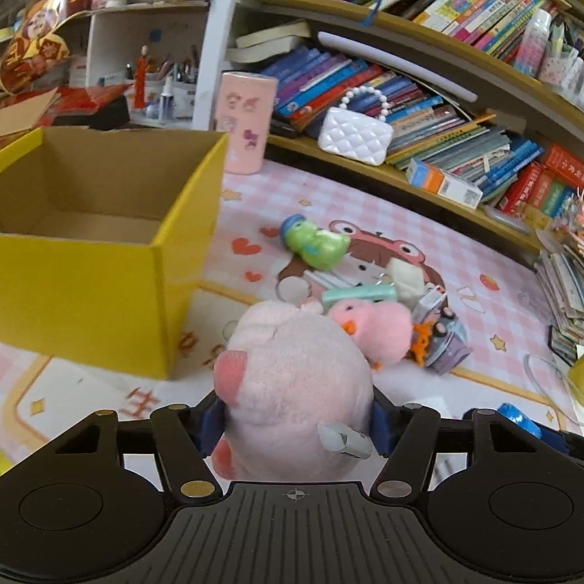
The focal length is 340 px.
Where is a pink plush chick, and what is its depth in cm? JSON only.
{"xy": [381, 329], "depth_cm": 25.6}
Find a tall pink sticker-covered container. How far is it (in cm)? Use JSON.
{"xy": [246, 96], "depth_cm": 40.8}
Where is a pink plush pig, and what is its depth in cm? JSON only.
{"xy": [289, 373], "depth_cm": 10.9}
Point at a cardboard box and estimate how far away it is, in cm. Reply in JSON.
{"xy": [112, 272], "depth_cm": 16.0}
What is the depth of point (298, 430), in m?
0.105
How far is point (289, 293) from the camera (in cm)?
32.5
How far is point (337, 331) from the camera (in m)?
0.134
